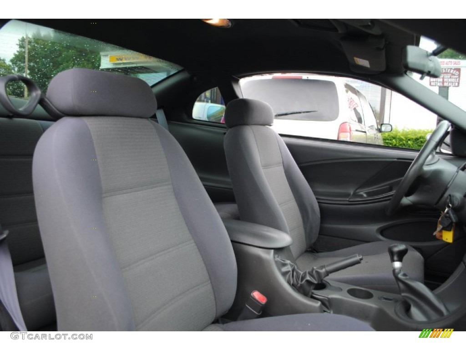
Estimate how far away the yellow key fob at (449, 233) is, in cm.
181.5
